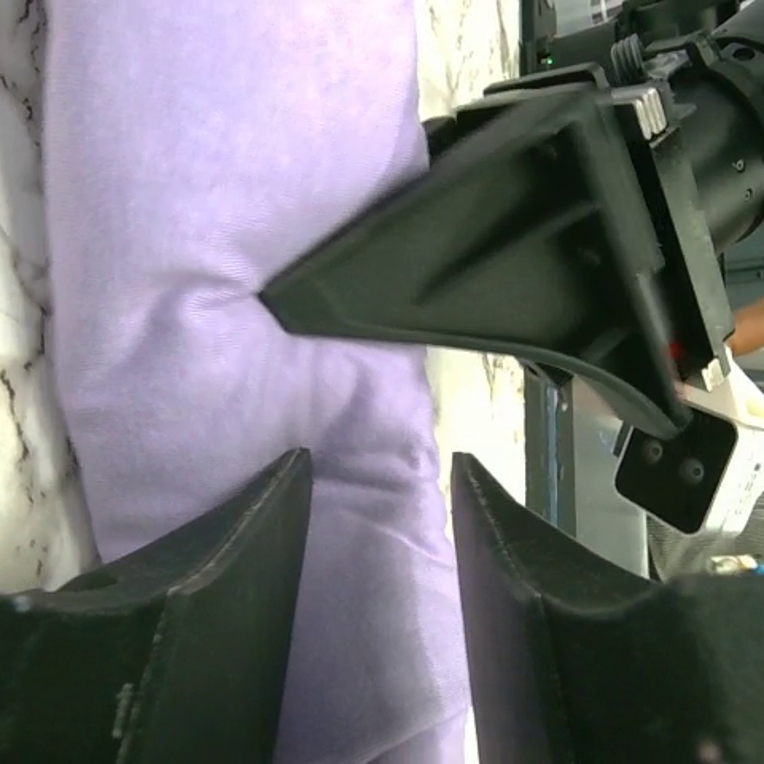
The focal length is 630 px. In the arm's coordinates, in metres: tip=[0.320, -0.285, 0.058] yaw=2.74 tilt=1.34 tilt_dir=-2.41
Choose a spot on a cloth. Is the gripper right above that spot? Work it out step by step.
Cloth: pixel (218, 131)
Going straight down, the gripper lands at: (378, 468)
Gap right in the picture ≈ -0.053 m
Gap up in the picture ≈ 0.059 m
Picture right, in the arm's axes = (cos(yaw), sin(yaw)) = (cos(2.74), sin(2.74)) = (-0.920, 0.391)
Picture up, in the arm's axes = (-sin(yaw), cos(yaw)) = (-0.391, -0.920)
Move = gap right × picture right + gap up × picture up = -0.053 × (-0.920, 0.391) + 0.059 × (-0.391, -0.920) = (0.026, -0.075) m
New position = tip + move = (0.320, -0.285) + (0.026, -0.075) = (0.346, -0.360) m
Length of the move = √(0.026² + (-0.075)²) = 0.079 m
Lined up (within 0.02 m)? 0.079 ≥ 0.02, so no
